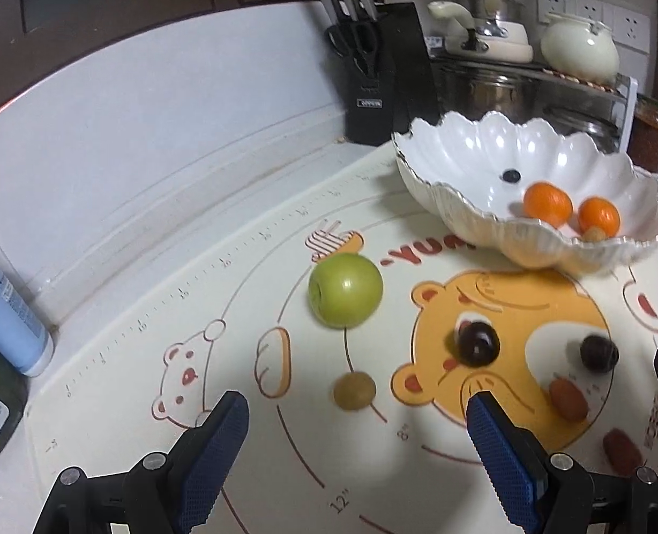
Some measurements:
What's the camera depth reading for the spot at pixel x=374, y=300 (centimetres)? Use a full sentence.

From where the picture was taken, the spot at pixel x=374, y=300 is about 20.5 cm away.

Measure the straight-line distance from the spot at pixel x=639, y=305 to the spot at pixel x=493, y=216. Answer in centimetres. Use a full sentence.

Taking depth into account, the spot at pixel x=639, y=305 and the spot at pixel x=493, y=216 are 16.4 cm apart.

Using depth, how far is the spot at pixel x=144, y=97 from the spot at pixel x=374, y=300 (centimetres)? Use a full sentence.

The distance from the spot at pixel x=144, y=97 to the spot at pixel x=374, y=300 is 34.0 cm.

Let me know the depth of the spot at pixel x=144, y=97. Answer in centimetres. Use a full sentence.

The camera's distance to the spot at pixel x=144, y=97 comes out to 29.8 cm.

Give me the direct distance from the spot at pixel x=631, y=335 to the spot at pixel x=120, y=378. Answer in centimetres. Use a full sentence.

Between the spot at pixel x=631, y=335 and the spot at pixel x=120, y=378, the distance is 40.1 cm.

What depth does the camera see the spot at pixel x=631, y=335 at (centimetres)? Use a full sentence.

The distance between the lens and the spot at pixel x=631, y=335 is 16.4 cm.

